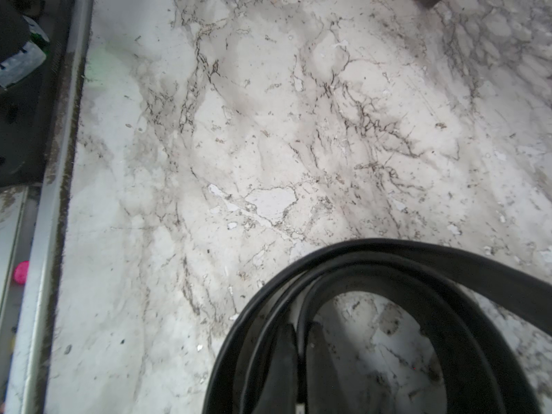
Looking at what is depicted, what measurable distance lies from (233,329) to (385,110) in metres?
0.168

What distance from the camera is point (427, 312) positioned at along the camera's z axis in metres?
0.110

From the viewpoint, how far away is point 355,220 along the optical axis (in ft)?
0.448

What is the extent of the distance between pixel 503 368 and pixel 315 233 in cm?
9.9

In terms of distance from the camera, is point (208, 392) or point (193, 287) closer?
point (208, 392)

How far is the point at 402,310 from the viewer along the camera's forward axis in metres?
0.117

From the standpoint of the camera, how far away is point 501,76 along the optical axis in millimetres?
173

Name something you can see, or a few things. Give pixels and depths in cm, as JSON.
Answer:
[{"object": "metal rail", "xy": [44, 251], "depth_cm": 13.9}]

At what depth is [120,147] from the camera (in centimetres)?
16.7

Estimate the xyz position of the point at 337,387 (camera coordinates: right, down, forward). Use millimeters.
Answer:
(17, 47, 63)

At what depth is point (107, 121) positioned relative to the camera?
176 mm

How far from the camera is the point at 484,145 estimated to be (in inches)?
5.93

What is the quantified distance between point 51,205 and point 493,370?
0.243m

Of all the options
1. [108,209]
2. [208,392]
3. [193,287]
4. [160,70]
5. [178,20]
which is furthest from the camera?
[178,20]

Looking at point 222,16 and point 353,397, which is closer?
point 353,397

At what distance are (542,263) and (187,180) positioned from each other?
216mm

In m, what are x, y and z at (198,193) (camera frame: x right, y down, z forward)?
(-0.047, -0.008, 0.150)

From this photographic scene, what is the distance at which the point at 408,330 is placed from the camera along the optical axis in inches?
4.47
